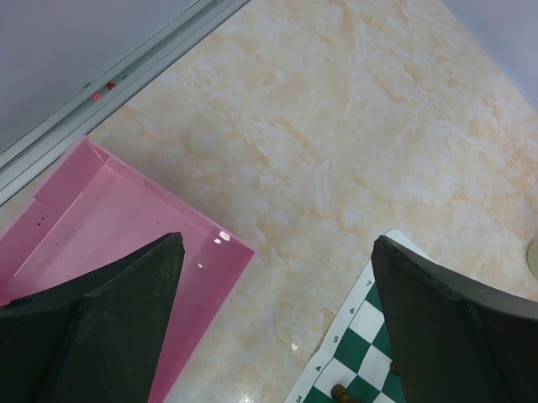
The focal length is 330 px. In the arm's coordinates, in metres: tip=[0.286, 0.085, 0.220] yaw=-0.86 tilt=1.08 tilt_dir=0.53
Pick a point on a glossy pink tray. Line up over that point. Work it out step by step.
Glossy pink tray: pixel (101, 210)
Spot straight below the gripper: (214, 253)
Gap right in the image ~ -0.108 m
Gap up in the image ~ 0.039 m
Image right, in the arm's axes = (cos(yaw), sin(yaw)) = (cos(-0.86), sin(-0.86)) = (0.652, -0.758)
Image up, in the arm's axes = (-sin(yaw), cos(yaw)) = (0.758, 0.652)
Move = gap right * image right + gap up * image up = -0.108 * (0.652, -0.758) + 0.039 * (0.758, 0.652) = (-0.041, 0.107) m
Goal = tip + move = (0.286, 0.085) + (-0.041, 0.107) = (0.245, 0.192) m
Length of the move = sqrt((-0.041)**2 + 0.107**2) = 0.115 m
Lined up to begin with (within 0.02 m)? 0.115 >= 0.02, so no
